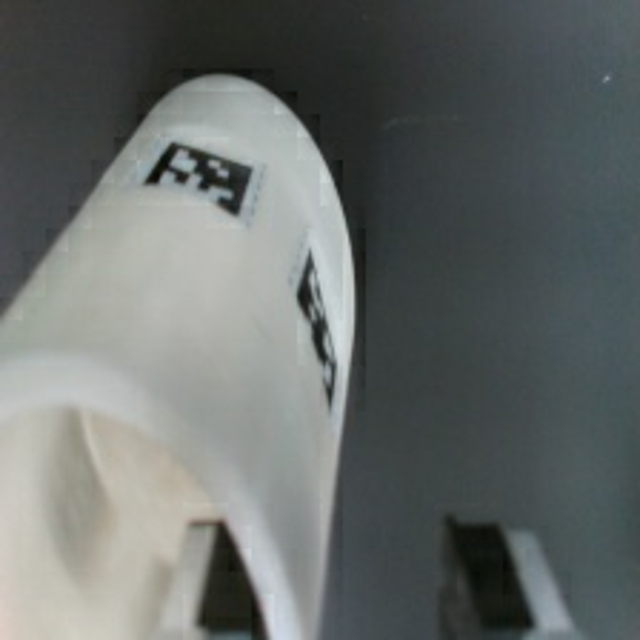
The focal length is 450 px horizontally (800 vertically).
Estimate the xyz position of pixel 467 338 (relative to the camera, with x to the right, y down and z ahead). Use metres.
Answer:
(0.052, 0.005, 0.164)

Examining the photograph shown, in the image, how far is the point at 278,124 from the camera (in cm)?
13.6

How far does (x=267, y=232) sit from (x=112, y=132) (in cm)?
7.9

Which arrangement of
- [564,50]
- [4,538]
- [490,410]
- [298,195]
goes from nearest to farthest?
[4,538] → [298,195] → [564,50] → [490,410]

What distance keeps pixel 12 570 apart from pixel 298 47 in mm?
111

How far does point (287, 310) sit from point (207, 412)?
2.8 cm

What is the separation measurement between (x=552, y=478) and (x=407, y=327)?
6.7 cm

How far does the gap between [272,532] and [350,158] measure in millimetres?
95

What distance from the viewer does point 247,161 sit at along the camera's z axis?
11.3 centimetres

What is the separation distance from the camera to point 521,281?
16.0 cm

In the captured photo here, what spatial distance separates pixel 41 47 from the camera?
14.7 cm

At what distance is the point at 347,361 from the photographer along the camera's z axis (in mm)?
136

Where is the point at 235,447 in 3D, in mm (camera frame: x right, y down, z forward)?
(-14, 12, 73)

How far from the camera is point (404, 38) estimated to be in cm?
14.6

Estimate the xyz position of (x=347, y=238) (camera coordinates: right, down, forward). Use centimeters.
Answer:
(0.8, -1.5, 15.2)

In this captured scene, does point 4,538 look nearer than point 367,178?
Yes

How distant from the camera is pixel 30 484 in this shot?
4.02 inches

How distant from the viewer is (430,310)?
0.162m

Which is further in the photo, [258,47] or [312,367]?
[258,47]

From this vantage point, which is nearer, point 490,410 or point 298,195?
point 298,195

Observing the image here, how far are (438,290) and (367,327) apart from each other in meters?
0.026

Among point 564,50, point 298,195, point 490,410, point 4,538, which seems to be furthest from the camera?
point 490,410

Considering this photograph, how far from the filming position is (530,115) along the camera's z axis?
150 millimetres
